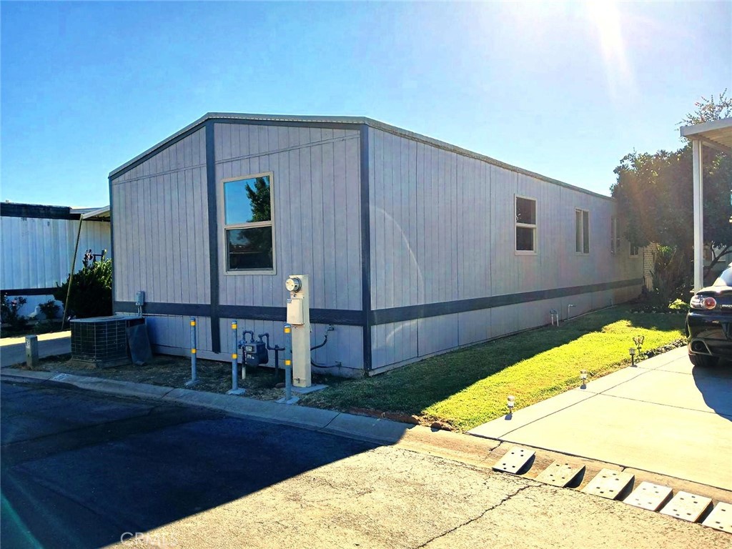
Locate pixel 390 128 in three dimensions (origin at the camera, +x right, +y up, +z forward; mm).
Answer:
(370, 2196, 7918)

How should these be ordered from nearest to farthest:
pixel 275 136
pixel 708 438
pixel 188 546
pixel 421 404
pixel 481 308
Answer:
1. pixel 188 546
2. pixel 708 438
3. pixel 421 404
4. pixel 275 136
5. pixel 481 308

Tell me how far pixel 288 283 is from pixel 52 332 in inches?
464

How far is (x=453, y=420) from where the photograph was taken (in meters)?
5.52

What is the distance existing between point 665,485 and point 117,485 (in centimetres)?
426

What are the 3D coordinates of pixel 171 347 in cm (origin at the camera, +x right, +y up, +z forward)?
(-381, -143, 1032)

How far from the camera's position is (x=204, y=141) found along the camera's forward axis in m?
9.55

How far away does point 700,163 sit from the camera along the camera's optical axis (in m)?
9.72

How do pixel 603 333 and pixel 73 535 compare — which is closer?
pixel 73 535

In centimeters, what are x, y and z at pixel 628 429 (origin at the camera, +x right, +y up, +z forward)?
(255, -151, 512)

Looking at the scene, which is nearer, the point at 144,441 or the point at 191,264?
the point at 144,441

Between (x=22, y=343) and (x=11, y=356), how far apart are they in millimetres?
2224

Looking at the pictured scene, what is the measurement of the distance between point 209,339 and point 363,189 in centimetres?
425

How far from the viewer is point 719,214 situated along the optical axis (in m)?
15.8

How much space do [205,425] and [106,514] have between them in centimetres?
229

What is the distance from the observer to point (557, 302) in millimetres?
13438

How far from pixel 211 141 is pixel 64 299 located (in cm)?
938

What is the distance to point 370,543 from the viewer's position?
3.26 m

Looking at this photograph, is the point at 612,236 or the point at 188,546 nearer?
the point at 188,546

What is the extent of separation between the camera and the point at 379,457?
483 centimetres

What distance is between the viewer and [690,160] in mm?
16047

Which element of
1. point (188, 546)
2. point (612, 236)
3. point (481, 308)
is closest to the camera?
point (188, 546)

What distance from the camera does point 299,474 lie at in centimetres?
441
